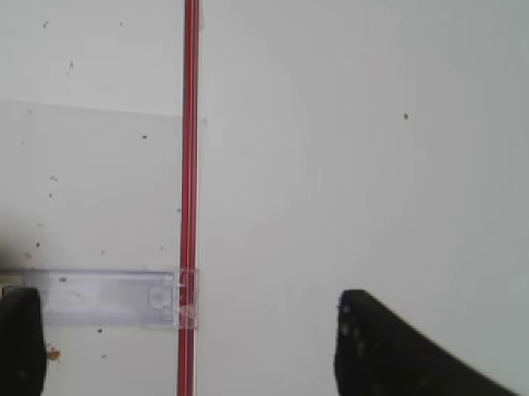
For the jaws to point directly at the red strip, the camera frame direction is up.
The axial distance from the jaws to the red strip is 0.29 m.
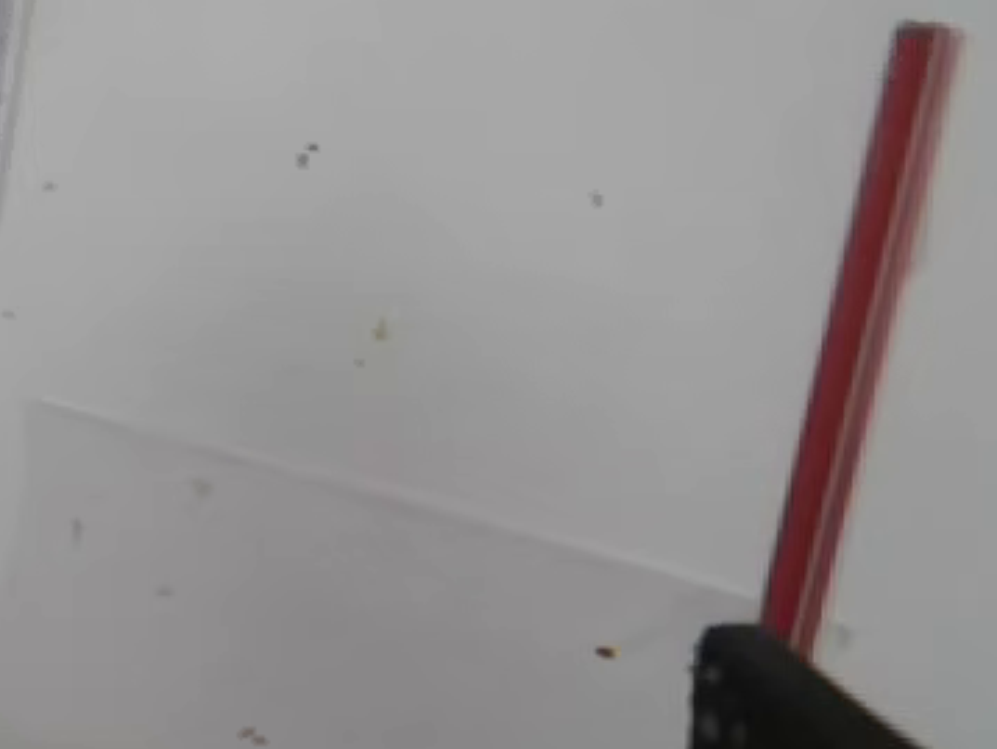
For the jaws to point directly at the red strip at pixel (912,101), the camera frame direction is up.
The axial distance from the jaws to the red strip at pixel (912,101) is 0.14 m.
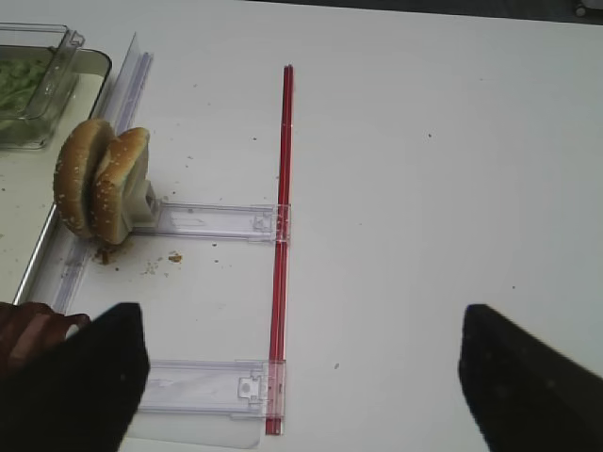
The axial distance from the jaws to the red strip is 0.25 m.
